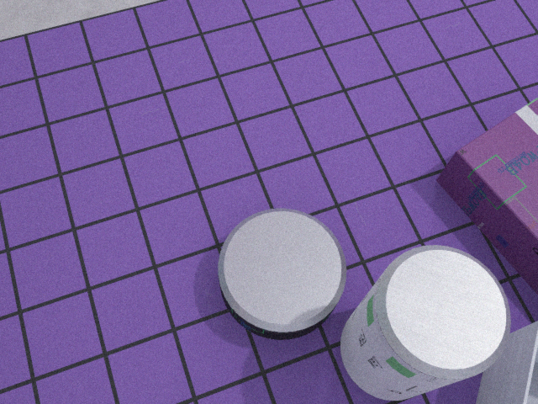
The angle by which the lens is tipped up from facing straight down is 24°.
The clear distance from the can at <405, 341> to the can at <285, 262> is 1.2 cm.
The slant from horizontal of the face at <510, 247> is 90°.
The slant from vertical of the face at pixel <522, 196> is 90°.
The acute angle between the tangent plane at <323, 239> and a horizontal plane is 0°.
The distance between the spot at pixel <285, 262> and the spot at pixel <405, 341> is 12.0 cm.
